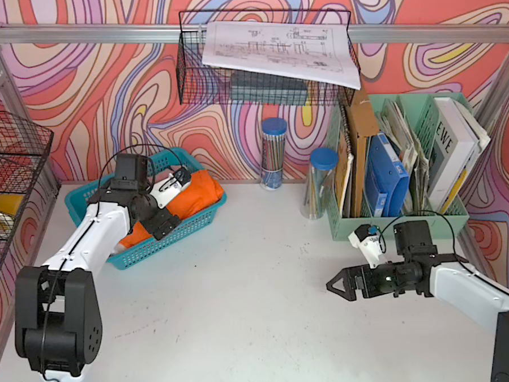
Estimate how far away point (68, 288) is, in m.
0.511
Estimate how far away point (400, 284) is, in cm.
78.1
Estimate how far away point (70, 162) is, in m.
1.205
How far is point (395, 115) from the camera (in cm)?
101.4
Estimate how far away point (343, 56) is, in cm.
84.1
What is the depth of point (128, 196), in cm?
70.0
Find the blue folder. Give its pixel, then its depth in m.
(388, 180), 0.972 m
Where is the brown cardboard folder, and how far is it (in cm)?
(362, 114), 90.3 cm
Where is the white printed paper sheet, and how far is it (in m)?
(308, 52), 0.846 m
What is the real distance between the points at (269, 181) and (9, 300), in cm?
74.3
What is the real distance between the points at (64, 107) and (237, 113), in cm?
44.7
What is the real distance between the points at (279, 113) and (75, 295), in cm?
77.2
